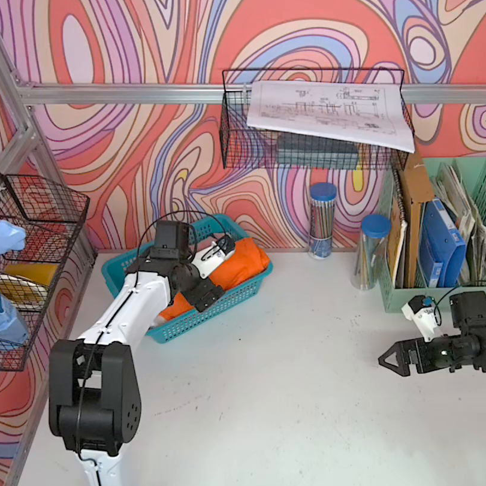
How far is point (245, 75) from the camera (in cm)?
90.2
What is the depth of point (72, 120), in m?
0.96
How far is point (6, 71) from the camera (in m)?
0.85
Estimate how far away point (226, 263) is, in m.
0.89
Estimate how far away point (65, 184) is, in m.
1.08
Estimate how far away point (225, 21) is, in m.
0.83
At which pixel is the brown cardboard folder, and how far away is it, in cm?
(416, 178), 90.3 cm
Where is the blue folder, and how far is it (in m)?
(443, 248), 0.972 m
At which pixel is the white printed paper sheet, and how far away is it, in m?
(359, 113), 0.846 m
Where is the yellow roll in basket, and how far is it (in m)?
(23, 284), 0.715 m
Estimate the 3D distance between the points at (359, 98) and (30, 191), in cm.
72.3
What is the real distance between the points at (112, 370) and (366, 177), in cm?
81.3
